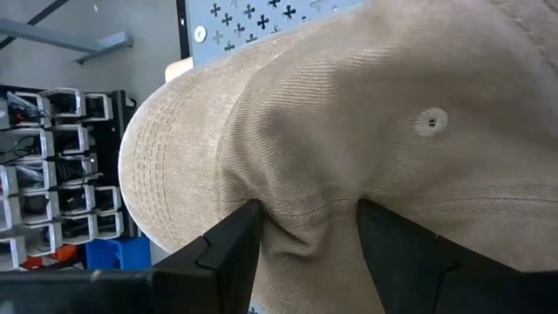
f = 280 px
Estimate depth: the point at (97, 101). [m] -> 1.561 meters
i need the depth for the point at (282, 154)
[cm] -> 9.6 centimeters
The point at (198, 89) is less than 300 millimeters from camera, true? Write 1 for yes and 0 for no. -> 1
